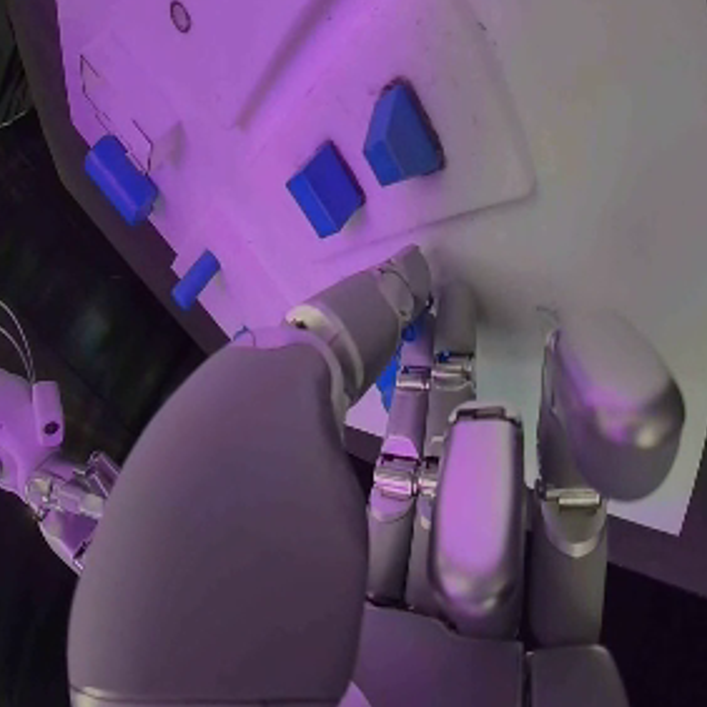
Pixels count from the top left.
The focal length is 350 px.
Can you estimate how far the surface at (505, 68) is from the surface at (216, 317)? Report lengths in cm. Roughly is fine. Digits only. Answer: 31
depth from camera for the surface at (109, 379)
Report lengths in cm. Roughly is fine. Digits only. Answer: 118
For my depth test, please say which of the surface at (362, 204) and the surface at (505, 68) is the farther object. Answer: surface at (362, 204)
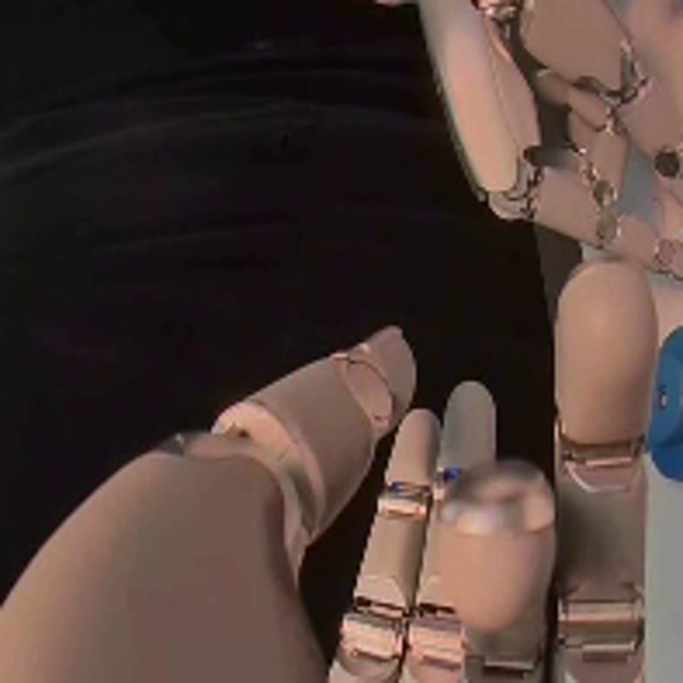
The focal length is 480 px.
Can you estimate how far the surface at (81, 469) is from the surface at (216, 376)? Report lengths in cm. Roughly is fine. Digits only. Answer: 25
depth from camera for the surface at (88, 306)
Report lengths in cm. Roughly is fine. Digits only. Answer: 84
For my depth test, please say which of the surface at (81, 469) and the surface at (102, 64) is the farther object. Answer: surface at (102, 64)
